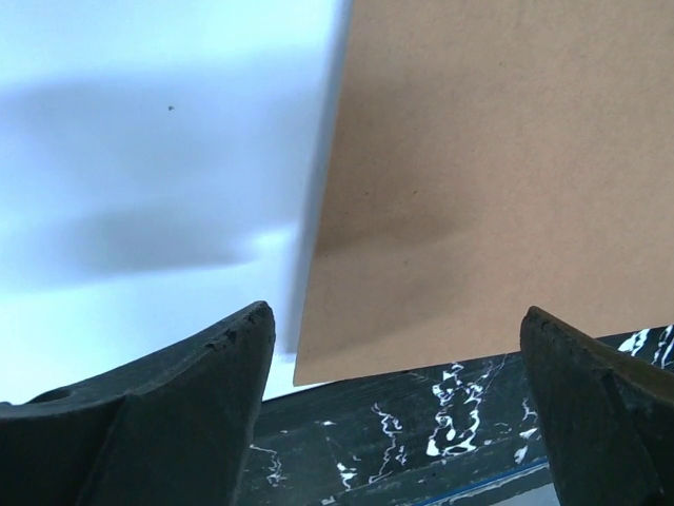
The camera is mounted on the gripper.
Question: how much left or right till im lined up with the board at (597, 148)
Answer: 82 mm to the right.

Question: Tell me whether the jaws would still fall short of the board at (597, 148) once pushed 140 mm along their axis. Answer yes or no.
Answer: No.

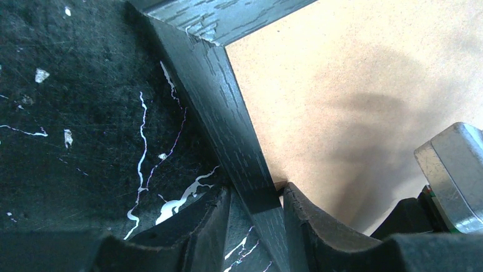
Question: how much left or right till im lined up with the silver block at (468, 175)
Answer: 84 mm to the right.

